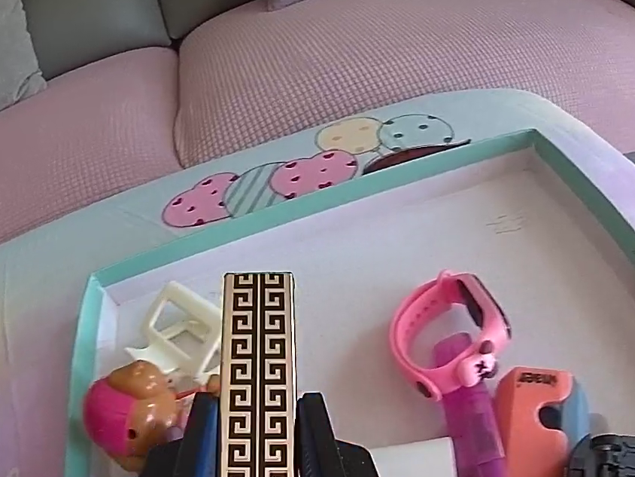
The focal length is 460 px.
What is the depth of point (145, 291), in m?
0.282
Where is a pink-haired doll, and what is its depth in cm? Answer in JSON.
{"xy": [123, 419], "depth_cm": 16.9}
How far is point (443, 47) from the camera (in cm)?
42.6
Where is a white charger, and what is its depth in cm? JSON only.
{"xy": [420, 468], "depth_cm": 14.7}
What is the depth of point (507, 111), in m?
0.317
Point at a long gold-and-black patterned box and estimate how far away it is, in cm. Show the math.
Location: (256, 394)
Opposite edges: (219, 416), (295, 415)
Span in pixels = √((295 − 219)² + (416 − 415)²) = 76 px
Physical span ≈ 1.9 cm
Depth = focal length × physical span ÷ span in pixels = 460 × 1.9 ÷ 76 = 11.5 cm
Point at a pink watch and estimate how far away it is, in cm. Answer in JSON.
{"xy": [451, 329], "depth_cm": 20.6}
